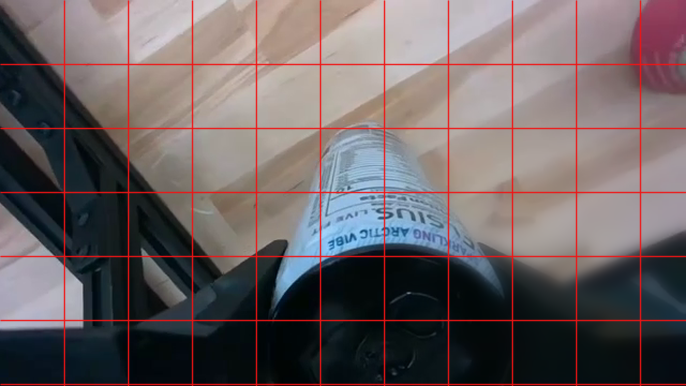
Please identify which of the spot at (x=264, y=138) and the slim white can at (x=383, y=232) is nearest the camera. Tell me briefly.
It looks like the slim white can at (x=383, y=232) is nearer.

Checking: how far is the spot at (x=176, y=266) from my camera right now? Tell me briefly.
Depth: 228 mm.

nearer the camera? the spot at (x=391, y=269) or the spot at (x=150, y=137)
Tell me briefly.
The closer one is the spot at (x=391, y=269).

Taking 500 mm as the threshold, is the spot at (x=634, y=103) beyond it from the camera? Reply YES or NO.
NO

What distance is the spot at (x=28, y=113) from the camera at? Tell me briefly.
It's about 186 mm away.

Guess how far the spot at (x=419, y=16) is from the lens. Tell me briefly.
Estimated at 192 mm.

